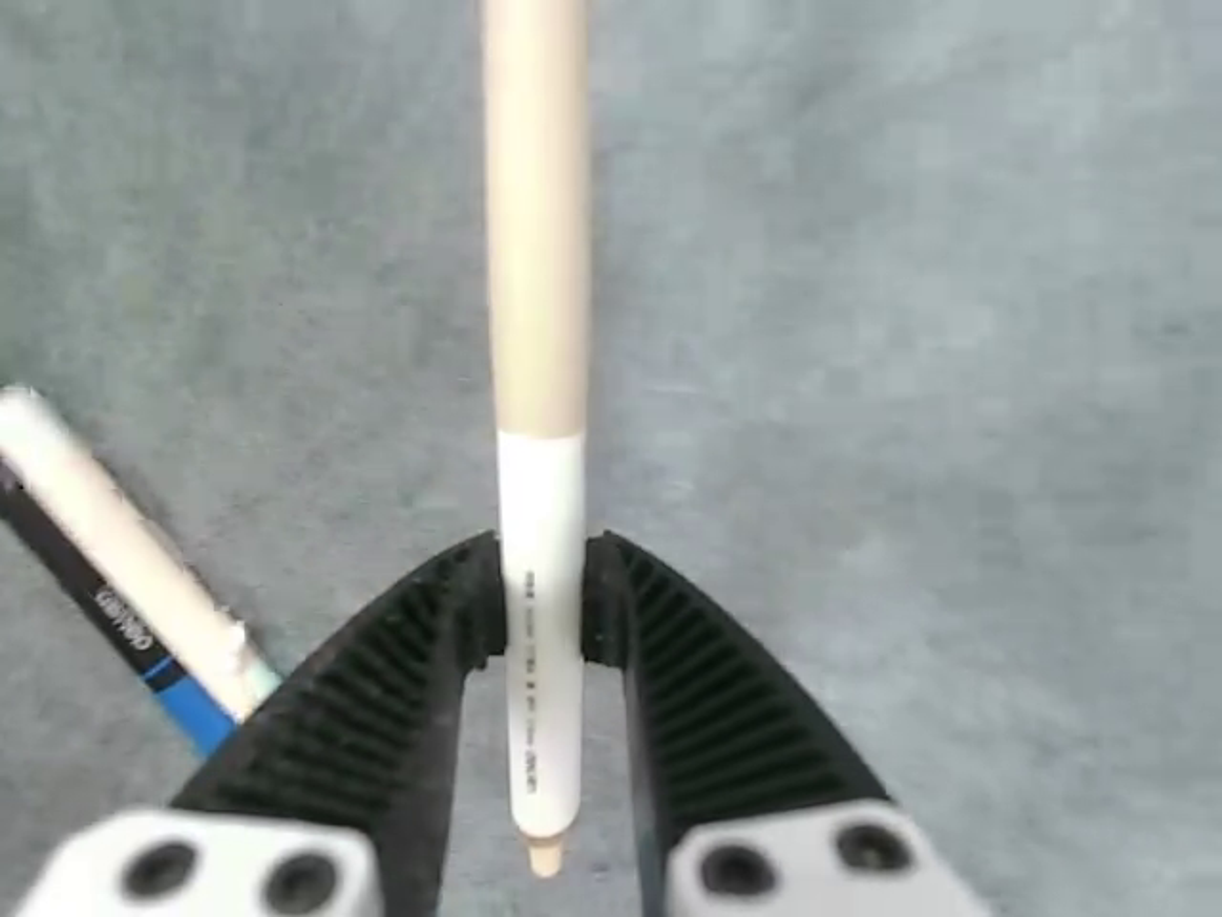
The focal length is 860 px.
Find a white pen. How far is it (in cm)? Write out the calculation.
Location: (96, 518)
Endpoints: (100, 575), (156, 526)
Size in the image = √((156 − 100)² + (575 − 526)²) = 74 px
True size ≈ 1.4 cm
Depth = focal length × true size / size in the image = 860 × 1.4 / 74 = 16.3 cm
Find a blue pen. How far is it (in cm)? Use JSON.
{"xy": [182, 698], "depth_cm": 18.3}
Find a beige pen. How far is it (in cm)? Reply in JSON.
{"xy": [537, 287], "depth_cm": 10.5}
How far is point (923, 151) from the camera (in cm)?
15.0
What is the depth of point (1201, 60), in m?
0.144
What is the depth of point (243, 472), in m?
0.173
